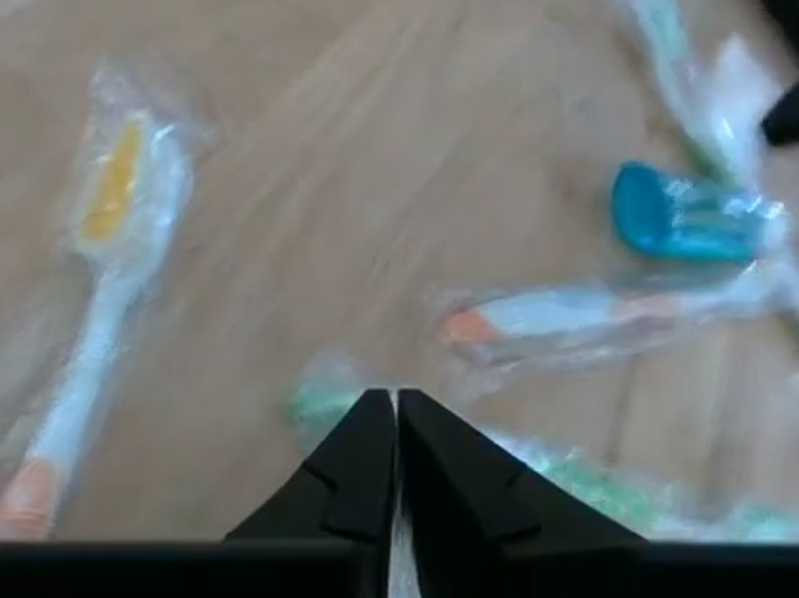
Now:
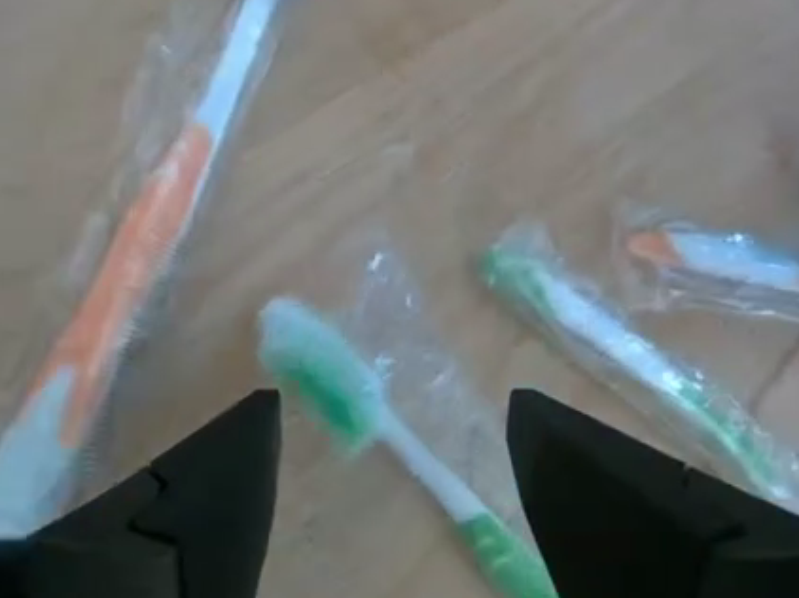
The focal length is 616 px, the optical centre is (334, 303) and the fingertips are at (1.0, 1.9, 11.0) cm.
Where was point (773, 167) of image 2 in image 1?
[558, 201]
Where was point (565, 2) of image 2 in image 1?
[307, 113]
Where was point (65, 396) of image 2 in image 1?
out of view
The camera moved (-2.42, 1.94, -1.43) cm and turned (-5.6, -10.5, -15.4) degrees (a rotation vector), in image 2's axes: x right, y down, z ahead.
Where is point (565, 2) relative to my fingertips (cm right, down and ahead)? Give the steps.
In image 1: (307, 113)
Lens distortion: small
With the camera's turn undone = (307, 113) rotated by (5.6, 10.5, 15.4) degrees = (483, 57)
Shift in x = 483 − 565 = -82 px
Pixels from centre = 483 − 334 = 149 px
Depth = (focal length × move right − pixels from centre × move ahead) / shift = (616 × (-2.42) − 149 × (-1.43)) / (-82) = (-1490.72 − (-213.07)) / (-82) = -1277.65 / (-82) = 15.6 cm
Right of the camera = (x − centre x) × depth / focal length = (565 − 334) × 15.6 / 616 = 5.8 cm
Down from the camera = (y − centre y) × depth / focal length = (2 − 303) × 15.6 / 616 = -7.6 cm
From the fingertips = (right, down, depth) − fingertips = (5.8, -7.6, 15.6) − (1.0, 1.9, 11.0) = (4.8, -9.5, 4.6) cm
Is that point where the fingertips would close? no
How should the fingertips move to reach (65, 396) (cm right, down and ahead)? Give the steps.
In image 1: out of view, so can't triangulate
Depth ≈ 10.4 cm
Right of the camera = (x − centre x) × depth / focal length = (65 − 334) × 10.4 / 616 = -4.5 cm
Down from the camera = (y − centre y) × depth / focal length = (396 − 303) × 10.4 / 616 = 1.6 cm
From the fingertips = (right, down, depth) − fingertips = (-4.5, 1.6, 10.4) − (1.0, 1.9, 11.0) = (-5.5, -0.3, -0.6) cm
Is that point where the fingertips would close? no
